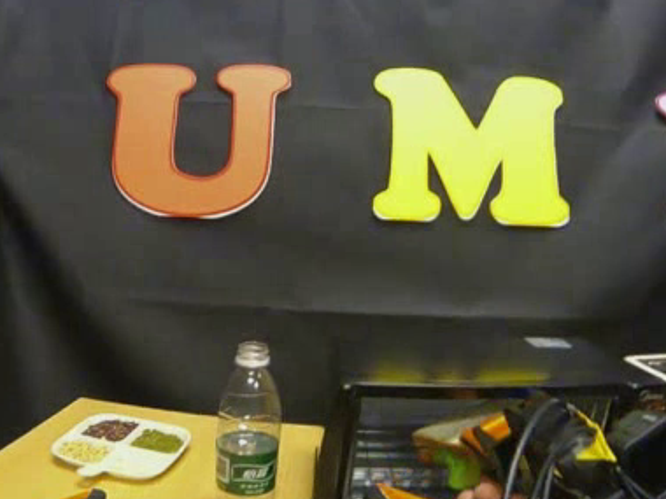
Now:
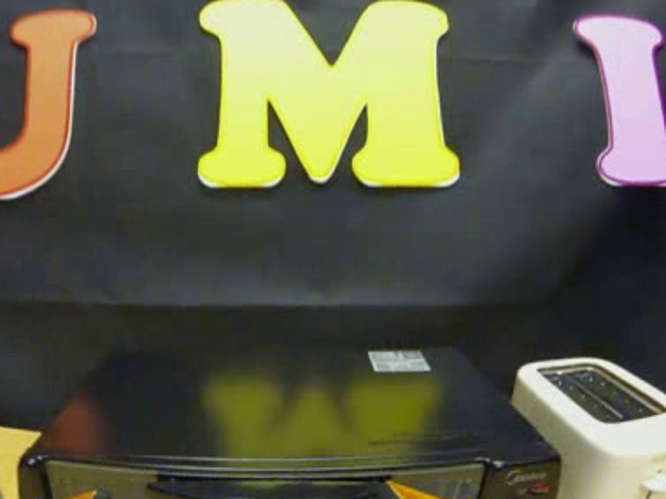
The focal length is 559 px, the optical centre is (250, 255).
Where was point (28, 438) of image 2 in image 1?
[211, 422]
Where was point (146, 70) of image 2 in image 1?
[330, 122]
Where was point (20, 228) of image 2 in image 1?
[214, 243]
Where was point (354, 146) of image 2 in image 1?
[492, 193]
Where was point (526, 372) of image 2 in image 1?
[632, 362]
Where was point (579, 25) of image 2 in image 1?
[660, 100]
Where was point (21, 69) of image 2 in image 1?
[227, 111]
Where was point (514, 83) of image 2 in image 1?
[611, 146]
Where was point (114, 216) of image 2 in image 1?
[303, 238]
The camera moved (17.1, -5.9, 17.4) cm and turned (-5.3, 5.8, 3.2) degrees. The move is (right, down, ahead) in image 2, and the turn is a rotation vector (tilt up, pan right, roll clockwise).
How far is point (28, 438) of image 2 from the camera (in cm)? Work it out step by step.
Match in image 1: (211, 422)
Lens distortion: too large to triangulate
Estimated depth ≈ 66.2 cm
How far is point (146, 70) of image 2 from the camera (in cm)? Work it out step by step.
Match in image 1: (330, 122)
Lens distortion: too large to triangulate
Estimated depth ≈ 71.5 cm
